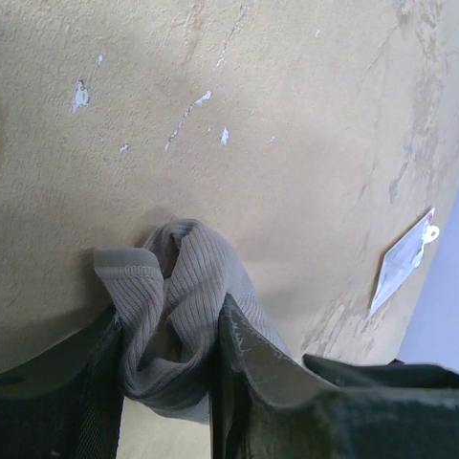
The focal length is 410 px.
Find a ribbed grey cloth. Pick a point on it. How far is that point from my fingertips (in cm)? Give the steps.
Where the fingertips would meet: at (178, 303), depth ~ 14.8 cm
Ribbed grey cloth: at (167, 310), depth ~ 13.8 cm
Ahead = object depth - fingertip depth = 13.8 - 14.8 = -1.0 cm
Right of the fingertips ~ -0.3 cm
Down from the fingertips ~ 0.1 cm
Distance = sqrt(ahead**2 + right**2 + down**2) = sqrt((-1.0)**2 + (-0.3)**2 + 0.1**2) = 1.0 cm
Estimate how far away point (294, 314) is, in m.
0.293
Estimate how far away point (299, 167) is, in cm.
23.2
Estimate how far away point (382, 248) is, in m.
0.414
